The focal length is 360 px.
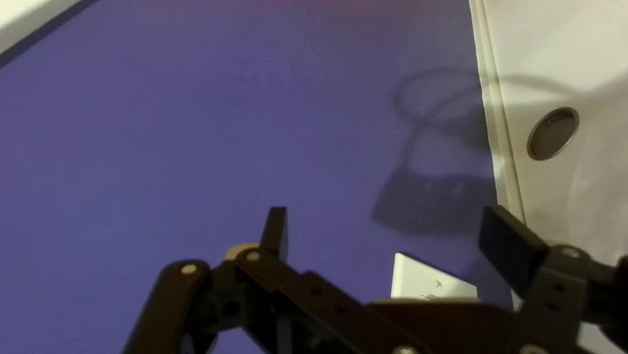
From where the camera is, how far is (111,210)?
0.238m

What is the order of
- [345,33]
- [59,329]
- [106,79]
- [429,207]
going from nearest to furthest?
[59,329] → [106,79] → [429,207] → [345,33]

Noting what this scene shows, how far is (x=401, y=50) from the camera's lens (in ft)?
1.430

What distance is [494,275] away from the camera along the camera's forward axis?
0.328 m

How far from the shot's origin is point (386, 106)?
386 millimetres

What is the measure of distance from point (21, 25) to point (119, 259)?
193 millimetres

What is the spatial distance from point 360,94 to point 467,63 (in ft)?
0.665

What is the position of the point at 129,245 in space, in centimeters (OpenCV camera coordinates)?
(-12.0, 4.3, 23.2)

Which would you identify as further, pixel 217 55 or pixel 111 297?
pixel 217 55

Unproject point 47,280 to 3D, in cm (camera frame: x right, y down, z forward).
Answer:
(-15.5, 5.9, 20.8)

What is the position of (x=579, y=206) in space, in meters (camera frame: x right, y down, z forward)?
(0.234, 0.025, 0.321)

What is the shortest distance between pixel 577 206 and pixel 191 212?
32.9 centimetres

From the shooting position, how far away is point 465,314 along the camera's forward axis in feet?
0.299

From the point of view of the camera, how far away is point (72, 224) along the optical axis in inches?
8.89

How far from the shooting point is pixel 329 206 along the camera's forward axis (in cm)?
30.0

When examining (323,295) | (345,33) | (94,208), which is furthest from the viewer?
(345,33)

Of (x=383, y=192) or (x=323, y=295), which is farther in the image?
(x=383, y=192)

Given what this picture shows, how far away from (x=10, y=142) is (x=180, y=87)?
0.120 metres

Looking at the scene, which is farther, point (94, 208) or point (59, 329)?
point (94, 208)

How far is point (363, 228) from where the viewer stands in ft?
0.988

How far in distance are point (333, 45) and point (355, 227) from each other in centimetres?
20.7

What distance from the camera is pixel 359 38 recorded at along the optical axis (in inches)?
16.24

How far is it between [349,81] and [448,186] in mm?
149
